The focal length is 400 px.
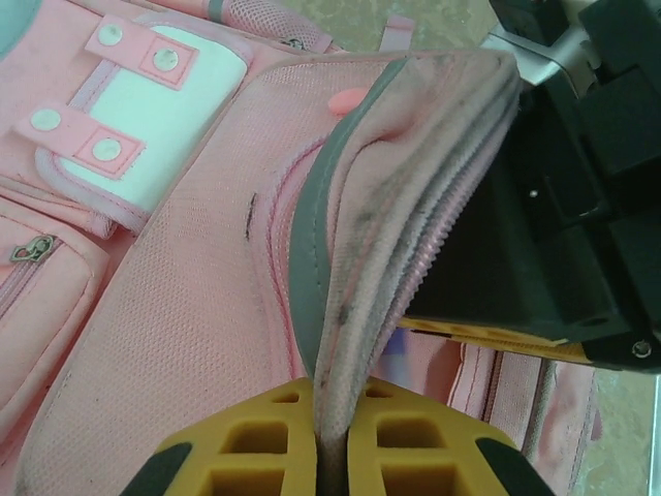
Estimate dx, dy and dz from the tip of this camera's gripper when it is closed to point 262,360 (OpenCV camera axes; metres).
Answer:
(-0.029, 0.016, 0.082)

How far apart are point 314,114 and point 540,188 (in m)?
0.148

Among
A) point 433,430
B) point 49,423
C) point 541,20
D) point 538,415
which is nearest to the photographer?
point 433,430

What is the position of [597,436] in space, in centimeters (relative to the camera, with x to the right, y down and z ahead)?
(18.2, 12.8, 26.8)

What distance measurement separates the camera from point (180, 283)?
0.183 meters

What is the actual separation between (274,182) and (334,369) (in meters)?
0.142

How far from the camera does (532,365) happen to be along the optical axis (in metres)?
0.211

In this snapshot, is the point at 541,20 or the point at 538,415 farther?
the point at 538,415

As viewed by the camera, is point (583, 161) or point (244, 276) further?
point (244, 276)

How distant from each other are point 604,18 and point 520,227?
0.146 feet

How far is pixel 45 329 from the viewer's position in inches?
6.77

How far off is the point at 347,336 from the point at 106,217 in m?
0.167

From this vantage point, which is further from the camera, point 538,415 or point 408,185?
point 538,415

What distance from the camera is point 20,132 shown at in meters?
0.197

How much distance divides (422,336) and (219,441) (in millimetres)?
141

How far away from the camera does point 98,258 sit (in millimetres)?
185

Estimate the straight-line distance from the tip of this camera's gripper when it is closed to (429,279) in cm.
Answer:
3.7

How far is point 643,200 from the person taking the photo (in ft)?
0.261

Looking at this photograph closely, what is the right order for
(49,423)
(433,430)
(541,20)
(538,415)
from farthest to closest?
(538,415)
(49,423)
(541,20)
(433,430)

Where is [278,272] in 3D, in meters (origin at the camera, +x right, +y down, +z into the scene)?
(-0.022, 0.012, 0.184)

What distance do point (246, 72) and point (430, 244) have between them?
7.93 inches

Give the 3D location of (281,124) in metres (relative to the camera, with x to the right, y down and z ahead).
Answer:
(-0.024, -0.064, 0.212)

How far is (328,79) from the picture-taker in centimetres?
22.2

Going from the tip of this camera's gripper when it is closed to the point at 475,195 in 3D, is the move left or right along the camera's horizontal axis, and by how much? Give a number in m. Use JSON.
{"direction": "right", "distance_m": 0.034}

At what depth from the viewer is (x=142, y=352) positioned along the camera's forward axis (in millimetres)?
171

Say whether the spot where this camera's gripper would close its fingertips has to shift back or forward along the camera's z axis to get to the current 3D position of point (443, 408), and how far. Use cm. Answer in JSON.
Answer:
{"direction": "back", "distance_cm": 2.1}

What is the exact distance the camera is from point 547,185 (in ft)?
0.283
